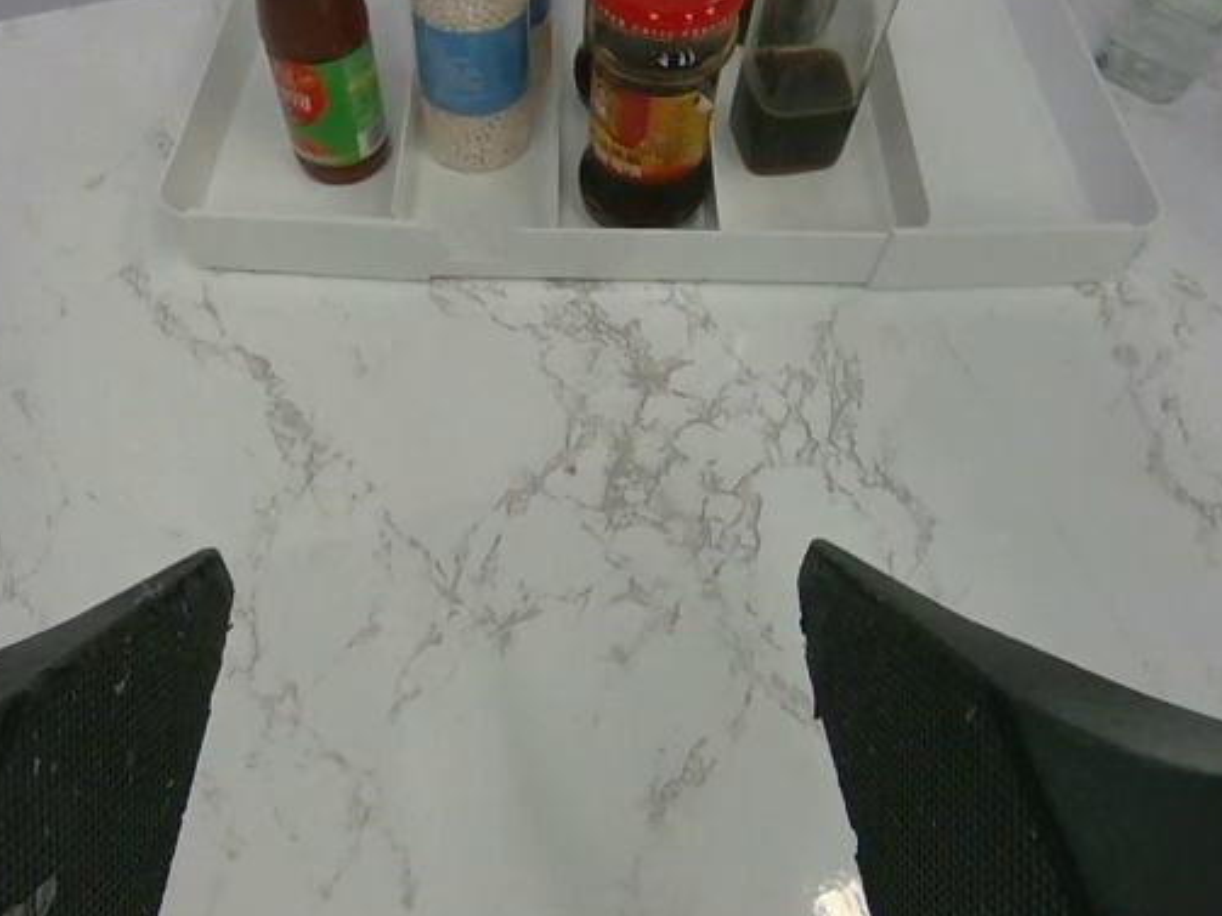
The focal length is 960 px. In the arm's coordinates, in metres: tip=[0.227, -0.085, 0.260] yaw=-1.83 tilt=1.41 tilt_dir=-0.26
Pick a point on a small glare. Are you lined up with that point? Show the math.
Small glare: pixel (839, 900)
Going straight down, the gripper lands at: (532, 818)
Error right in the image ≈ 0.113 m
Error up in the image ≈ -0.030 m
Image right, in the arm's axes = (cos(yaw), sin(yaw)) = (cos(-1.83), sin(-1.83)) = (-0.256, -0.967)
Image up, in the arm's axes = (-sin(yaw), cos(yaw)) = (0.967, -0.256)
Move = error right × image right + error up × image up = 0.113 × (-0.256, -0.967) + (-0.030) × (0.967, -0.256) = (-0.058, -0.102) m
Target = tip + move = (0.227, -0.085) + (-0.058, -0.102) = (0.169, -0.187) m
Distance to move = √((-0.058)² + (-0.102)²) = 0.117 m
Lined up (within 0.02 m)? 0.117 ≥ 0.02, so no
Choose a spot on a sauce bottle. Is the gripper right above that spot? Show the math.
Sauce bottle: pixel (317, 35)
Going straight down, the gripper lands at: (532, 818)
Error right in the image ≈ -0.096 m
Error up in the image ≈ 0.326 m
Image right, in the arm's axes = (cos(yaw), sin(yaw)) = (cos(-1.83), sin(-1.83)) = (-0.256, -0.967)
Image up, in the arm's axes = (-sin(yaw), cos(yaw)) = (0.967, -0.256)
Move = error right × image right + error up × image up = -0.096 × (-0.256, -0.967) + 0.326 × (0.967, -0.256) = (0.340, 0.009) m
Target = tip + move = (0.227, -0.085) + (0.340, 0.009) = (0.567, -0.076) m
Distance to move = √(0.340² + 0.009²) = 0.340 m
Lined up (within 0.02 m)? 0.340 ≥ 0.02, so no
